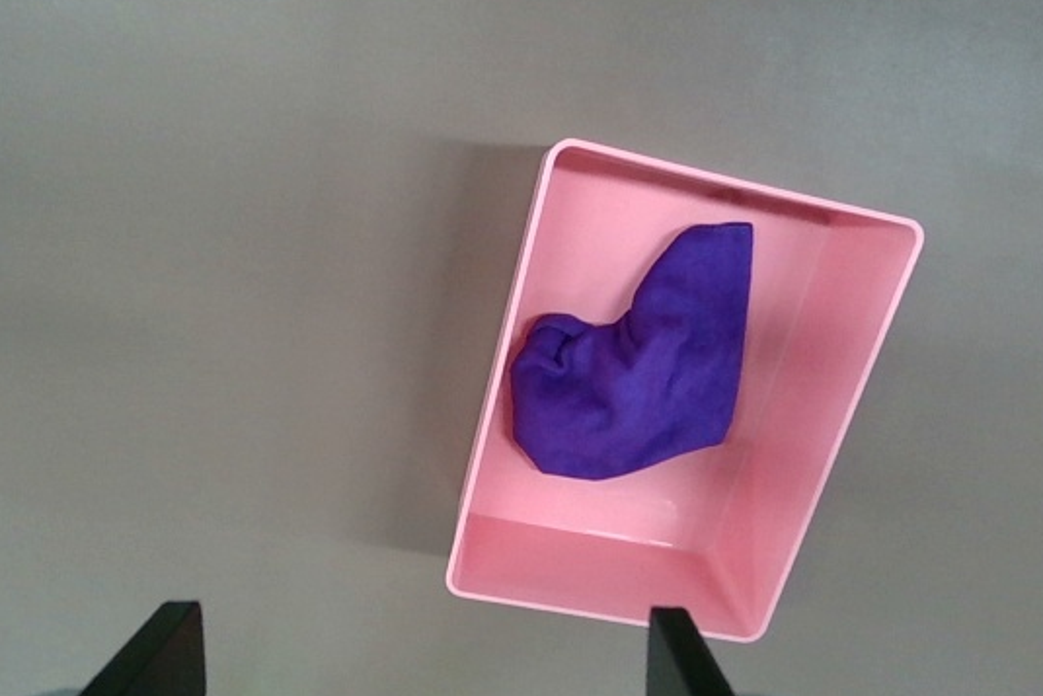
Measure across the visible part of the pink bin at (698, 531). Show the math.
Real span ≈ 33.4 cm
Edges: (631, 622), (737, 180)
Span in pixels = √((737 − 631)² + (622 − 180)²) = 455 px
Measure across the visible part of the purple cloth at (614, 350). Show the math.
Real span ≈ 16.8 cm
Edges: (523, 350), (741, 350)
Span in pixels = 741 − 523 = 218 px
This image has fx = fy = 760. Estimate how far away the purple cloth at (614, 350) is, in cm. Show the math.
Distance = focal length × real span / span in pixels = 760 × 16.8 / 218 = 58.6 cm
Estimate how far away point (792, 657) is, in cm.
68.9
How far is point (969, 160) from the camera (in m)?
0.552
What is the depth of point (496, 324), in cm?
58.0
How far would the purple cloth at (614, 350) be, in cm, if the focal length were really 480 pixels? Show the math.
Distance = focal length × real span / span in pixels = 480 × 16.8 / 218 = 37.0 cm
